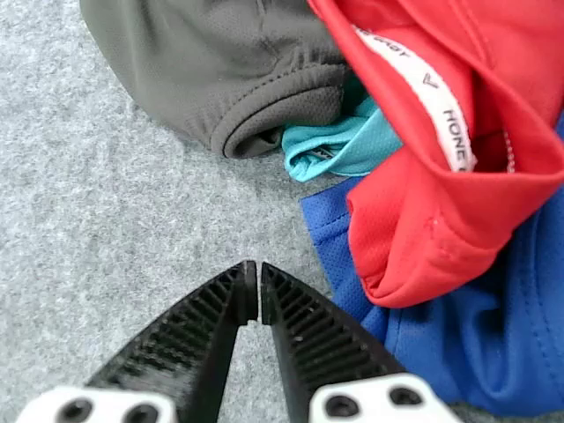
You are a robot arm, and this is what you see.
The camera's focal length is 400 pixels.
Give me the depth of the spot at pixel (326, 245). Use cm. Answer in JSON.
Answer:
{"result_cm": 14.0}
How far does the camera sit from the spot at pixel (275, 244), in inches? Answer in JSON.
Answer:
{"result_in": 6.3}
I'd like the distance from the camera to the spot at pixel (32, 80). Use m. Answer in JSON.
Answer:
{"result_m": 0.223}
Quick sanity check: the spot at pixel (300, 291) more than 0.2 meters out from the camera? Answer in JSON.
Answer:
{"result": false}
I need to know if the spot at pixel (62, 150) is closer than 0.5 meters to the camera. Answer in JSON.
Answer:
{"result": true}
